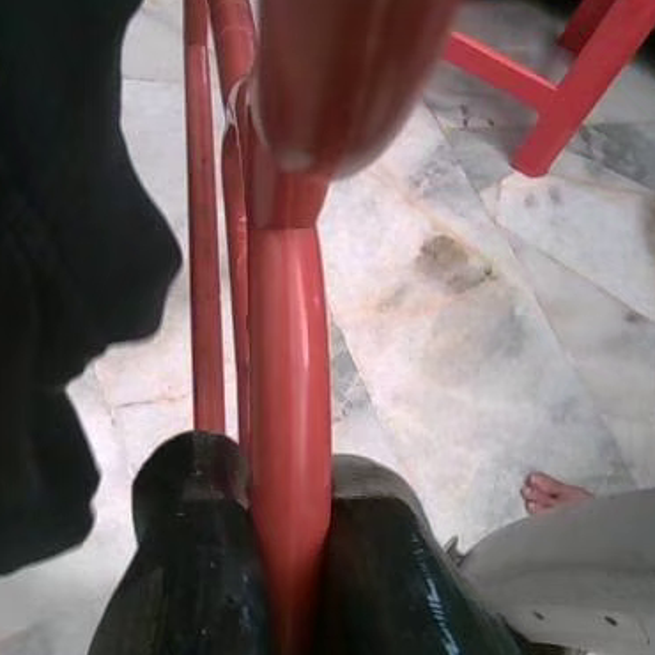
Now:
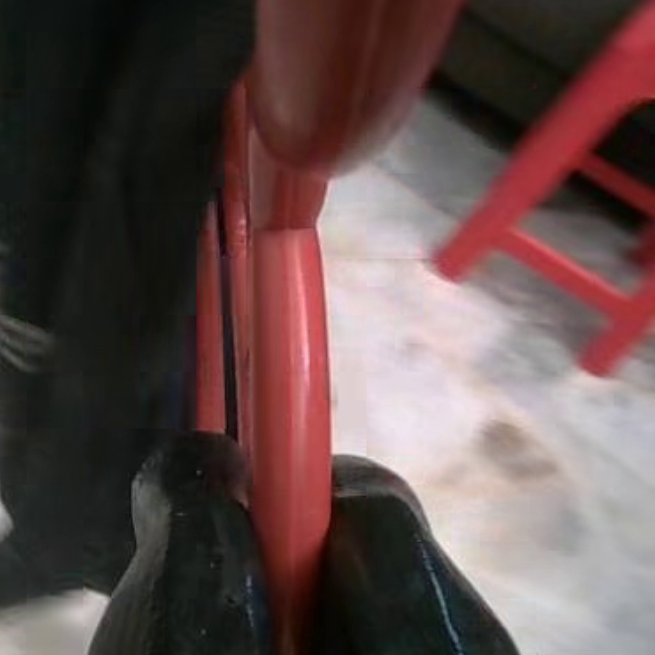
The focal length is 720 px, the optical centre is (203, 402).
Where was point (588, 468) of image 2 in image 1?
[527, 270]
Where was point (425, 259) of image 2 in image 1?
hidden
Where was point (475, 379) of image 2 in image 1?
[411, 195]
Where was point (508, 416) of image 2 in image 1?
[446, 229]
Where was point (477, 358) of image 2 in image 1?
[411, 173]
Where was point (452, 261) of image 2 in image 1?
hidden
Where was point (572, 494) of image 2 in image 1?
[513, 299]
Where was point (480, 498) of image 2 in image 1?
[424, 315]
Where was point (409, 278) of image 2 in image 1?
hidden
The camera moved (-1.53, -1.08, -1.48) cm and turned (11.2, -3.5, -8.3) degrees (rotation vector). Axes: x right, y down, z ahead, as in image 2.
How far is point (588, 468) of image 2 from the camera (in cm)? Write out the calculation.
Same point in image 1: (527, 270)
Lens distortion: small
Corrected for the turn = (527, 270) rotated by (-11.2, 3.5, 8.3) degrees = (584, 462)
Disparity in y = 462 - 468 = -6 px, too small to triangulate
Depth by eye ≈ 100.3 cm
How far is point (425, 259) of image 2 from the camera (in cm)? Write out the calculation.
Same point in image 1: hidden, so can't triangulate
Depth by eye ≈ 115.9 cm
